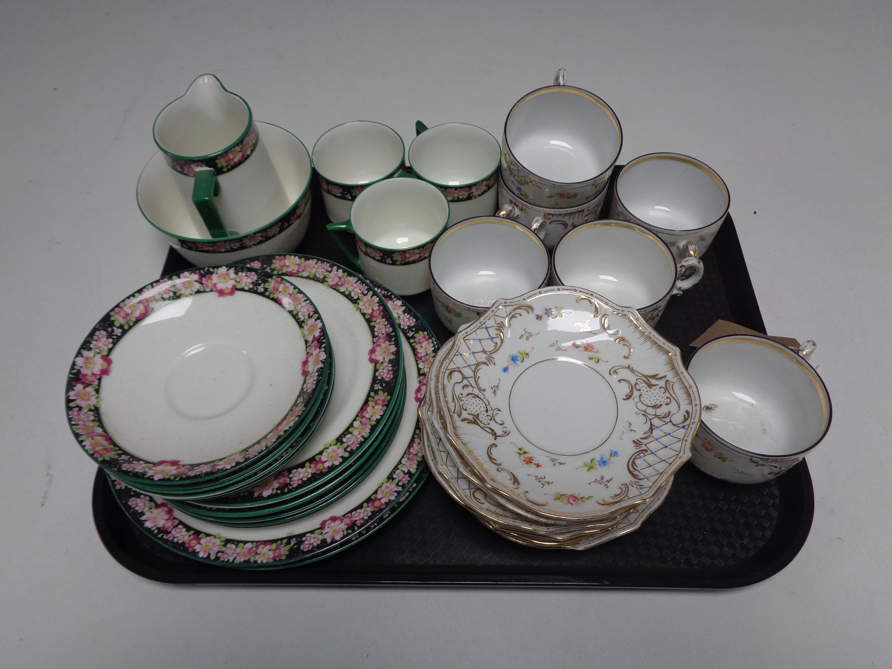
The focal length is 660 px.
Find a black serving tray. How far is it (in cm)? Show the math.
Pixel: (483, 556)
Opposite edges: (109, 551), (804, 465)
Size in pixels = sqrt((804 - 109)^2 + (551 - 465)^2) = 700 px
Actual size: about 44.4 cm
Depth = focal length * actual size / size in pixels = 660 * 44.4 / 700 = 41.9 cm
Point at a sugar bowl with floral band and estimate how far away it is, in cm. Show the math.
Pixel: (238, 244)
Opposite edges: (147, 219), (309, 192)
Size in pixels = sqrt((309 - 147)^2 + (219 - 192)^2) = 164 px
Actual size: about 12.2 cm
Depth = focal length * actual size / size in pixels = 660 * 12.2 / 164 = 49.1 cm
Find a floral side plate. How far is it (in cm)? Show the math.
Pixel: (328, 519)
Opposite edges: (197, 559), (435, 350)
Size in pixels = sqrt((435 - 197)^2 + (559 - 350)^2) = 317 px
Actual size: about 18.8 cm
Depth = focal length * actual size / size in pixels = 660 * 18.8 / 317 = 39.1 cm
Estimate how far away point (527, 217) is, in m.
0.494
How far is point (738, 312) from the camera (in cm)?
50.7
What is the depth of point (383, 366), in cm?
40.1
